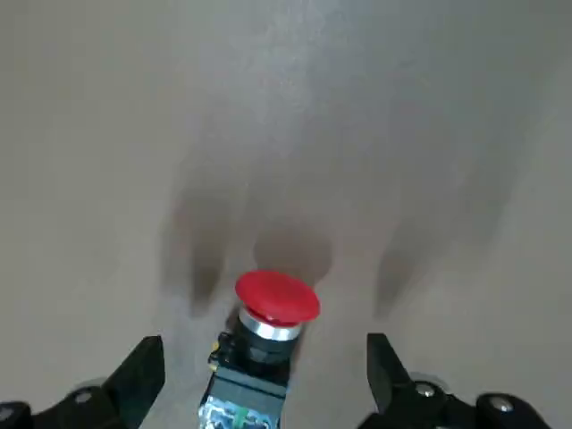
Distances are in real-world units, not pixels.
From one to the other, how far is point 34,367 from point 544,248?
0.877 ft

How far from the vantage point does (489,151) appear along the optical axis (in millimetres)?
157

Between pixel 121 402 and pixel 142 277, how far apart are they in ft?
0.246

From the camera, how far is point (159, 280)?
174 mm

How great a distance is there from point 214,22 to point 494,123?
0.134 meters

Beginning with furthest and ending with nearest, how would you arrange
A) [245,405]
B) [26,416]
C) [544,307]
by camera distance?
[544,307] > [245,405] > [26,416]

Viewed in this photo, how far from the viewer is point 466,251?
164mm

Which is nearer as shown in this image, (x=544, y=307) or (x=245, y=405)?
(x=245, y=405)

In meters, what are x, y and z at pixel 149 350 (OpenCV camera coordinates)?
(-0.051, 0.050, 0.129)

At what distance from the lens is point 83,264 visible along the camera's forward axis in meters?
0.174

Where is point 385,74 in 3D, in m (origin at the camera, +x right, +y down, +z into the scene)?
(0.044, -0.064, 0.155)

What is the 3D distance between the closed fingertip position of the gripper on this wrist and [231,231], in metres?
0.052

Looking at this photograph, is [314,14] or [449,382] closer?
[314,14]

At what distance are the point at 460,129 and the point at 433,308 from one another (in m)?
0.086

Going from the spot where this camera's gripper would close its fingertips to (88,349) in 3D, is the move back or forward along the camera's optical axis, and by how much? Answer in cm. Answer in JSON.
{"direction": "forward", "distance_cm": 2.6}

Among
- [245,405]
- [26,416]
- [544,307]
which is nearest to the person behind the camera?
[26,416]

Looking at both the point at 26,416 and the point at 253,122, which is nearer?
the point at 26,416

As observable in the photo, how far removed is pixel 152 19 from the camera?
0.512 ft

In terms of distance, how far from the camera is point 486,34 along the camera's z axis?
0.150 m

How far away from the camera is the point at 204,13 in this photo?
155 millimetres

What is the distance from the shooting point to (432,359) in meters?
0.173

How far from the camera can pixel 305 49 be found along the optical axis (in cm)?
15.5

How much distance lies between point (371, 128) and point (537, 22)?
8.2cm

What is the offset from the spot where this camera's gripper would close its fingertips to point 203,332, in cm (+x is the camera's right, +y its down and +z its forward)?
(-3.4, 0.5, 2.1)

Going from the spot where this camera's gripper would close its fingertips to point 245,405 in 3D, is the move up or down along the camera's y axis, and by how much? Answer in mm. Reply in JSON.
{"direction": "down", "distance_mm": 24}

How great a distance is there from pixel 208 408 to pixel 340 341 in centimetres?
6.9

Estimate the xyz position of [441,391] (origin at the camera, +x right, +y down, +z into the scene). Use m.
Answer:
(0.043, 0.048, 0.095)
